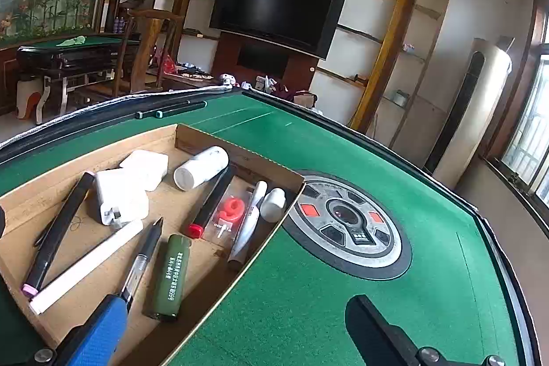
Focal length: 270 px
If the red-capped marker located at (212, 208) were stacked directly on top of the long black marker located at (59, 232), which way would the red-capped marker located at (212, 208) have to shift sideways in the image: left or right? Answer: Left.
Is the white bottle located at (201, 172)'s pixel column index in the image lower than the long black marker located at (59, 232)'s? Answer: No.
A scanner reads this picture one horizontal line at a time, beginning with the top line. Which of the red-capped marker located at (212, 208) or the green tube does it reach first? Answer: The red-capped marker.
